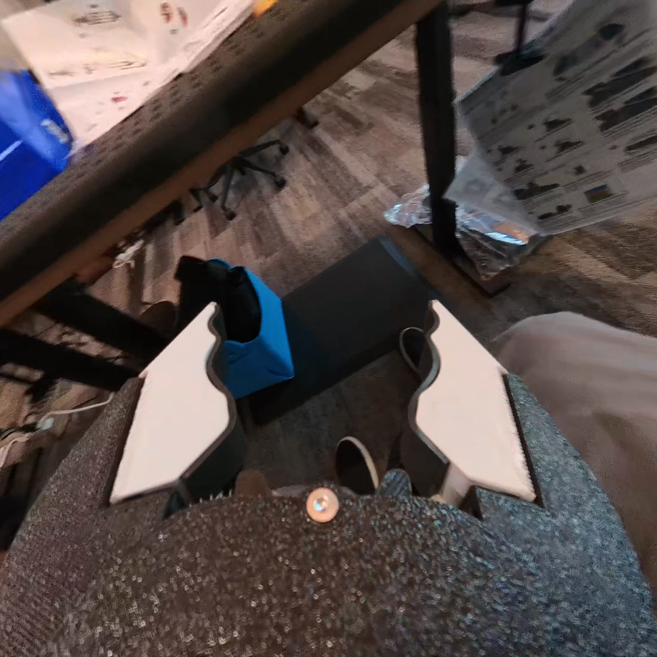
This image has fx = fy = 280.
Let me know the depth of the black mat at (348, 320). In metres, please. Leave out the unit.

1.056

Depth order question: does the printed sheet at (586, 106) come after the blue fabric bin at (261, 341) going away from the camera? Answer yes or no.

No

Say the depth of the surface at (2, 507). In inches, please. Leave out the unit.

50.9

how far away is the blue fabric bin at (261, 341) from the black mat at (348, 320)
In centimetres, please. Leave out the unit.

36.1

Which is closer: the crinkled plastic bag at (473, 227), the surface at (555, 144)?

surface at (555, 144)

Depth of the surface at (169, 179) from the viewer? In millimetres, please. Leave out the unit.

246

